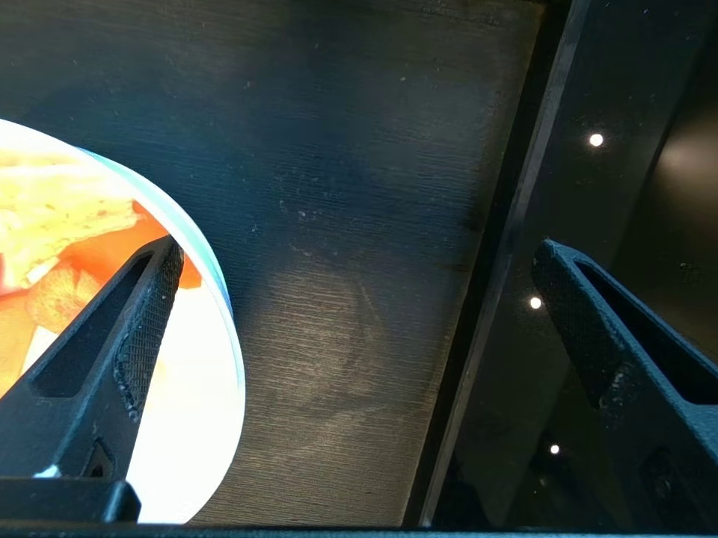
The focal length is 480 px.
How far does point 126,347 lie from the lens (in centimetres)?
8.1

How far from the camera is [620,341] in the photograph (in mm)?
88

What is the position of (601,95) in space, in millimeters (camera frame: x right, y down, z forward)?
(68, -49, 140)

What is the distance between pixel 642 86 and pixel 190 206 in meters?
0.133

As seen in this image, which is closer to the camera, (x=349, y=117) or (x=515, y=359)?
(x=349, y=117)

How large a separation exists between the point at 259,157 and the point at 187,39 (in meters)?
0.035

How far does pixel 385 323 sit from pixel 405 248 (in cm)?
2.5

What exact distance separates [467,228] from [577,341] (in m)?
0.051

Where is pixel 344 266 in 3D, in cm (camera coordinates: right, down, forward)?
(-0.5, -0.1, 14.4)

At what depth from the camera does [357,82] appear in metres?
0.127

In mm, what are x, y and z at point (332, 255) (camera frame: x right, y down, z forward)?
(-8, -4, 142)

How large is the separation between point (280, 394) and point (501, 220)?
0.088 m

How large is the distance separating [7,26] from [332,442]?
0.505ft

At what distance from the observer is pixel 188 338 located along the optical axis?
0.142m

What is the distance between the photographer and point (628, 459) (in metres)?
0.086

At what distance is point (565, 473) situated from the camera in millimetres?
181

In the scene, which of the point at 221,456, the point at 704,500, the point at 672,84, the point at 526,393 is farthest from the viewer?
the point at 526,393

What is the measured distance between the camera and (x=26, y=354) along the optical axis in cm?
13.6

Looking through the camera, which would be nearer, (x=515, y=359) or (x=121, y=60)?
(x=121, y=60)

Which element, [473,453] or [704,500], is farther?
[473,453]

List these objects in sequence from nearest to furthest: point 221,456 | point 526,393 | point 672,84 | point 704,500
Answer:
point 704,500
point 221,456
point 672,84
point 526,393

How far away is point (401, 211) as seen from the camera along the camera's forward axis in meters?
0.140

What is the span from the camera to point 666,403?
0.252 ft
